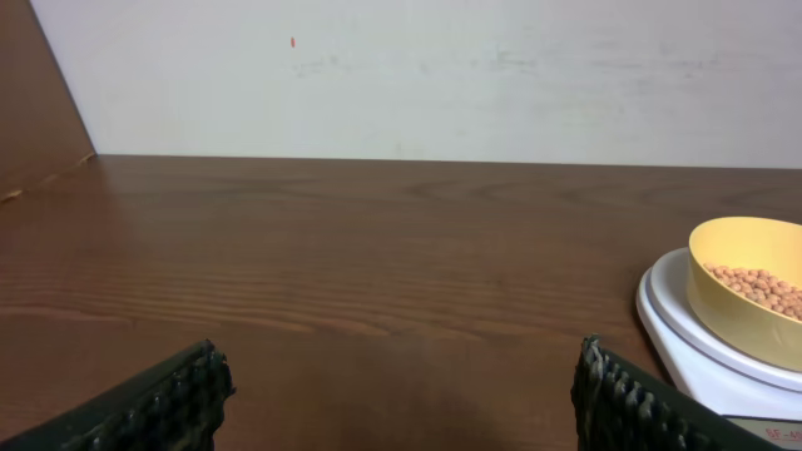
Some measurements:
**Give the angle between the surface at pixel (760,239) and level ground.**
approx. 76 degrees

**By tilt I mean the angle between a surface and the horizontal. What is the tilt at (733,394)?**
approx. 5 degrees

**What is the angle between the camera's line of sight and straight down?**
approx. 58 degrees

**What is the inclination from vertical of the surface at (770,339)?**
approx. 16 degrees

